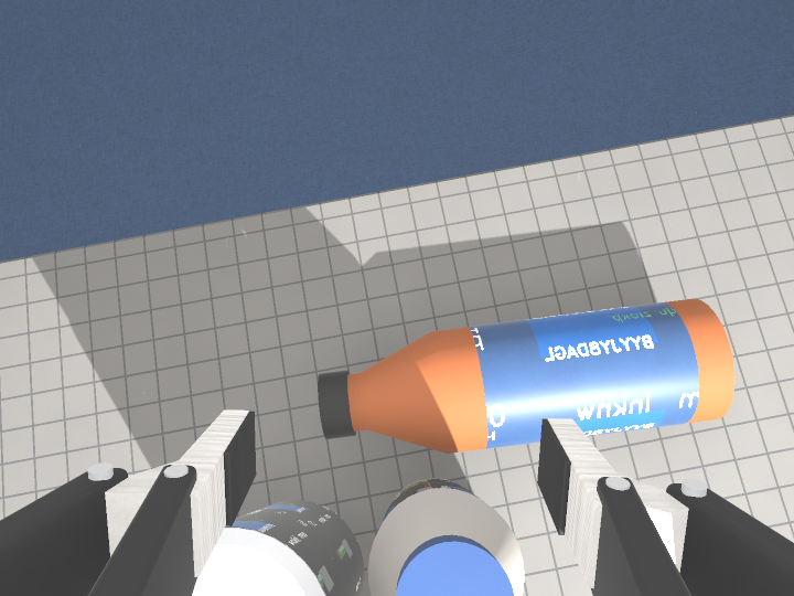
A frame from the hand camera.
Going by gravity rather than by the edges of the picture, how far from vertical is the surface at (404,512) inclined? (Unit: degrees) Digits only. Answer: 21
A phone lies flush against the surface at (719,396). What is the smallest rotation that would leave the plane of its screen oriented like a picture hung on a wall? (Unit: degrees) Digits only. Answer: 48
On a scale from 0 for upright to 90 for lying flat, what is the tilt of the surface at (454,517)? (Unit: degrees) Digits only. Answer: 22
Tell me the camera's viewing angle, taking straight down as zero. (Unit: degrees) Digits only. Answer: 14
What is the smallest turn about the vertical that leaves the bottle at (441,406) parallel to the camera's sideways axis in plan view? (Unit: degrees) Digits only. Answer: 7
